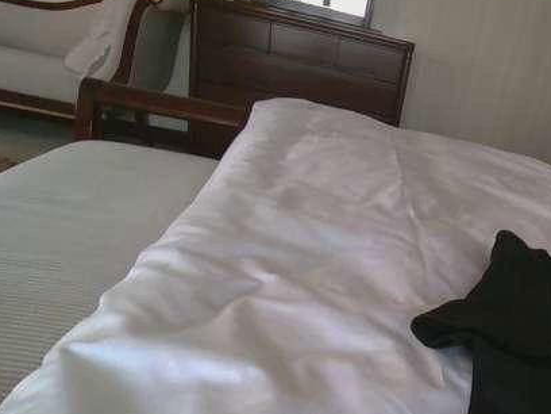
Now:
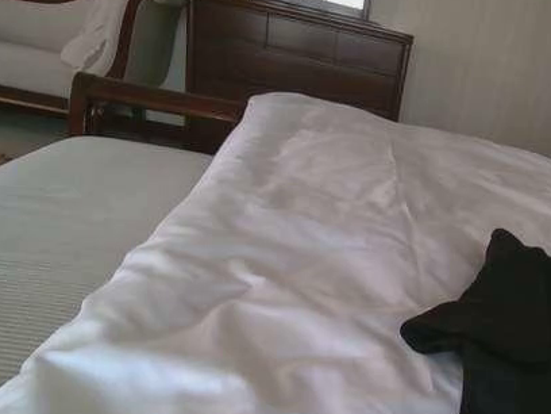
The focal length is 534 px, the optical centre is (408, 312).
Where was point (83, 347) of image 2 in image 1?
[105, 338]
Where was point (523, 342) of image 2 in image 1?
[529, 338]
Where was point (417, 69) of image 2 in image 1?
[418, 76]
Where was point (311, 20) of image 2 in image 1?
[313, 28]
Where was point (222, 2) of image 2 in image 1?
[225, 9]
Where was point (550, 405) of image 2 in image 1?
out of view
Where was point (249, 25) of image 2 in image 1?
[251, 32]
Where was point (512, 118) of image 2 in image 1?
[512, 125]
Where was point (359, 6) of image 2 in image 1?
[361, 14]
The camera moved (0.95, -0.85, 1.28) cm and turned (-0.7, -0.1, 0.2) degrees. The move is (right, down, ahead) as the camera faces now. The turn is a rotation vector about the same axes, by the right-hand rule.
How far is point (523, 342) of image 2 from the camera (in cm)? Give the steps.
Match in image 1: (529, 338)
Lens distortion: small
Corrected for the turn = (529, 338) rotated by (0.7, 0.1, -0.2) degrees = (530, 331)
Parallax in y = 331 - 342 = -11 px
Pixels from centre = 331 - 312 = 19 px
Depth = (focal length · move down - pixels from centre · move ahead) / parallax = (534 · (-0.85) - 19 · 1.28) / (-11) = (-453.9 - 24.32) / (-11) = -478.22 / (-11) = 43.5 cm
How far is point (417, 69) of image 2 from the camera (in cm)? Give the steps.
Match in image 1: (418, 76)
Lens distortion: small
Corrected for the turn = (418, 76) rotated by (0.7, 0.1, -0.2) degrees = (418, 68)
Parallax in x = 418 - 417 = 1 px, too small to triangulate
Estimated depth ≈ 331.4 cm
